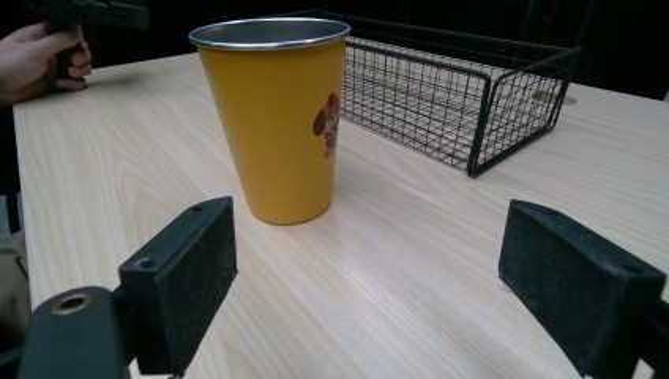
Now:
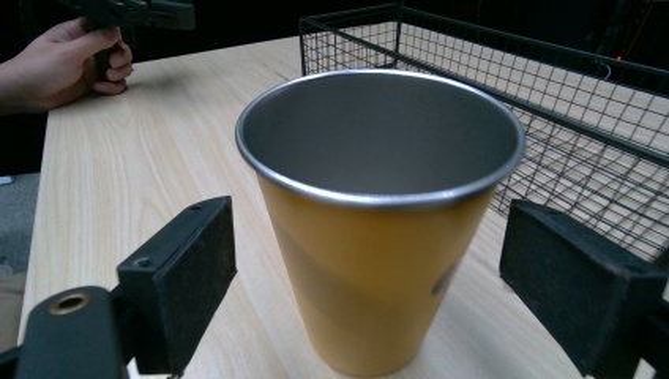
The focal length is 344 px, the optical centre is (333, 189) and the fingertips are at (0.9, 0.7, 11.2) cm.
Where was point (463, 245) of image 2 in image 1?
[330, 86]
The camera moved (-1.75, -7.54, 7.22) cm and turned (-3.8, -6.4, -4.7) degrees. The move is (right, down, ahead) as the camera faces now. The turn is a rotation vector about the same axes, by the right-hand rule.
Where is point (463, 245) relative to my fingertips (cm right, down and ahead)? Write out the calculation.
In image 1: (330, 86)
Lens distortion: small
Without the rotation = (330, 86) rotated by (3.8, 6.4, 4.7) degrees = (379, 62)
Disparity in y = 62 - 245 = -183 px
Pixels from centre = 62 - 189 = -127 px
Depth = (focal length × move down - pixels from centre × move ahead) / disparity = (344 × (-7.54) - (-127) × 7.22) / (-183) = (-2593.76 - (-916.94)) / (-183) = -1676.82 / (-183) = 9.2 cm
Right of the camera = (x - centre x) × depth / focal length = (463 - 333) × 9.2 / 344 = 3.5 cm
Down from the camera = (y - centre y) × depth / focal length = (245 - 189) × 9.2 / 344 = 1.5 cm
From the fingertips = (right, down, depth) - fingertips = (3.5, 1.5, 9.2) - (0.9, 0.7, 11.2) = (2.6, 0.8, -2.0) cm
If I closed now, would that point be between the fingertips? maybe
